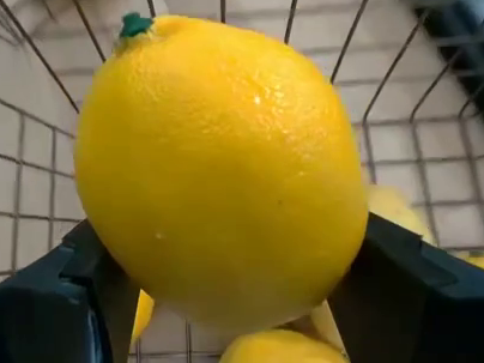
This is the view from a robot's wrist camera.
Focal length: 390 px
gripper aperture needed for the yellow lemon at (x=217, y=165)? [millimetres]
58 mm
What's the camera depth reading for the yellow lemon at (x=217, y=165)? [millimetres]
63 mm
